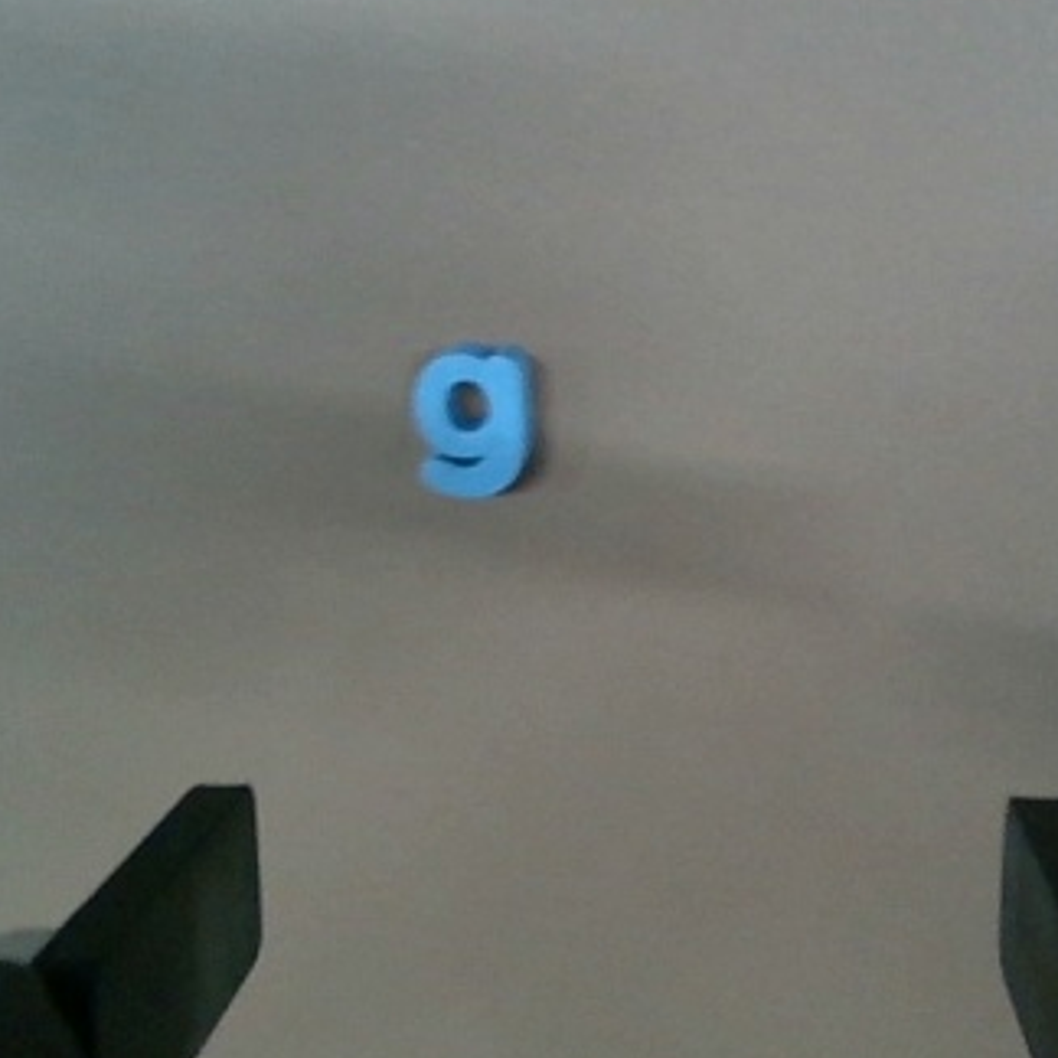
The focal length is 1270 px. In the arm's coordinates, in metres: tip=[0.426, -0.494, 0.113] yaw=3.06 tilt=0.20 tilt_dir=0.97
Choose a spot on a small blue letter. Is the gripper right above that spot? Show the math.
Small blue letter: pixel (475, 396)
Spot straight below the gripper: (717, 527)
Offset right in the image ≈ -0.053 m
Offset up in the image ≈ 0.029 m
Image right, in the arm's axes = (cos(yaw), sin(yaw)) = (cos(3.06), sin(3.06)) = (-0.997, 0.082)
Image up, in the arm's axes = (-sin(yaw), cos(yaw)) = (-0.082, -0.997)
Move = offset right * image right + offset up * image up = -0.053 * (-0.997, 0.082) + 0.029 * (-0.082, -0.997) = (0.050, -0.033) m
Goal = tip + move = (0.426, -0.494) + (0.050, -0.033) = (0.476, -0.527) m
Distance to move = sqrt(0.050^2 + (-0.033)^2) = 0.060 m
Lined up (within 0.02 m)? 0.060 >= 0.02, so no
